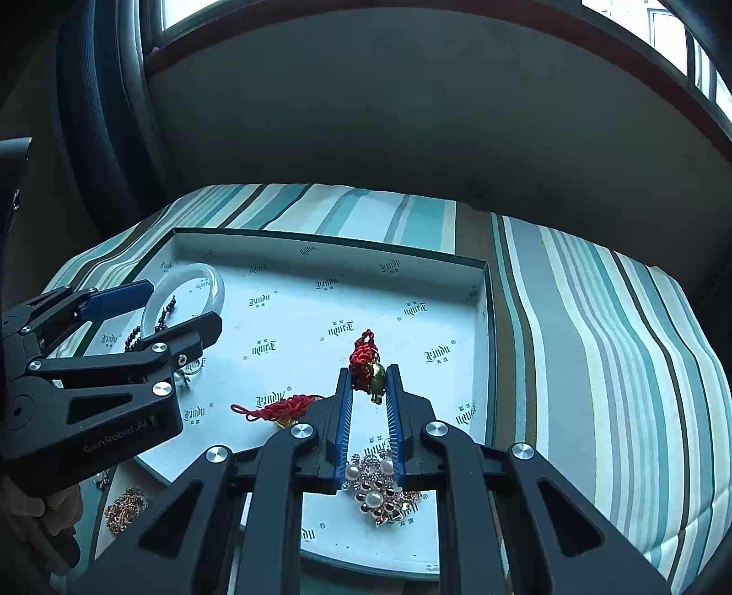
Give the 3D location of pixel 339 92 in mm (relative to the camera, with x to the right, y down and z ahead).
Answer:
(-63, -440, 447)

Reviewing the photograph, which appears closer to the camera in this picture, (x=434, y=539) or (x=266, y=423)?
(x=434, y=539)

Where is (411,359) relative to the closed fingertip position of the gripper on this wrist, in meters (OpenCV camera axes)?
(0.028, 0.000, 0.059)

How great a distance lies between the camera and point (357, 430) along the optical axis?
157mm

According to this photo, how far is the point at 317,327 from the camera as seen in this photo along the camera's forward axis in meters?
0.208

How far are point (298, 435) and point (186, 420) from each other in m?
0.143

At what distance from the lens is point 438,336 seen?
0.201m

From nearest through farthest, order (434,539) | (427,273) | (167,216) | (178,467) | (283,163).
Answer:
(434,539) < (178,467) < (427,273) < (167,216) < (283,163)

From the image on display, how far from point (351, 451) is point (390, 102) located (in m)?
0.579

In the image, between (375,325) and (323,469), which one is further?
(375,325)

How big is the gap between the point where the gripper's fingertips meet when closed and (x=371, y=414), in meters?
0.046

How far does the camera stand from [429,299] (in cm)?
22.4

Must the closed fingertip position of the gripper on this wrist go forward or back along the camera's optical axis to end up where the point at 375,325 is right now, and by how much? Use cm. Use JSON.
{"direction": "forward", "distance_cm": 7.9}

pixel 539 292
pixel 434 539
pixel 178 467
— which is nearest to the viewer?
pixel 434 539

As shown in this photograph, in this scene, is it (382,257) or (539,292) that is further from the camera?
(539,292)

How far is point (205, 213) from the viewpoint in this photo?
0.374 meters

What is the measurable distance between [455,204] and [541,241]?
13.1 cm

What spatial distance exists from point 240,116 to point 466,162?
54.3 cm

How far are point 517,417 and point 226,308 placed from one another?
0.244 meters

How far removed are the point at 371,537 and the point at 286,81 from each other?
715mm

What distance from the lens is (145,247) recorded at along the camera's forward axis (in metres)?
0.327

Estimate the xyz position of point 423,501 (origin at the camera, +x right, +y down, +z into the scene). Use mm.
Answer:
(30, 109, 127)

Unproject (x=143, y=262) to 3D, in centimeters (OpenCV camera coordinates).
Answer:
(-24.2, -4.7, 22.4)

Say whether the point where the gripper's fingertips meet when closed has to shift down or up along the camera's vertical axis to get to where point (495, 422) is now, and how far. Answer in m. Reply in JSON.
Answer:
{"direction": "down", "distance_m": 0.023}

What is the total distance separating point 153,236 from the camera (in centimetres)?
34.6

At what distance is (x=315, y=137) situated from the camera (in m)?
0.538

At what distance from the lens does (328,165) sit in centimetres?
58.9
